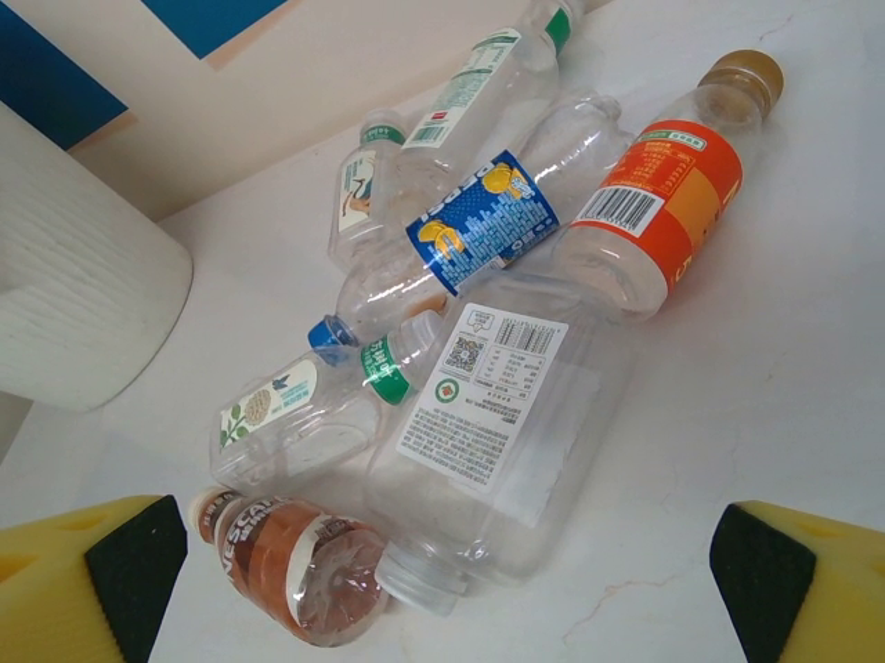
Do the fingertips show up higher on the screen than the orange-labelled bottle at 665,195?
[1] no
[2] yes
1

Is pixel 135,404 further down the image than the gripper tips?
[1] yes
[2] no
2

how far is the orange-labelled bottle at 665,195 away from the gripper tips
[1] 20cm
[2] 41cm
1

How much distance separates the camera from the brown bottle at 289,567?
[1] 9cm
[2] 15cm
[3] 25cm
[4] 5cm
3

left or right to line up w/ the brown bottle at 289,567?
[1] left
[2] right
1

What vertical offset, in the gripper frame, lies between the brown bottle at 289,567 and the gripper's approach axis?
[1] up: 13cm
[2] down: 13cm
2

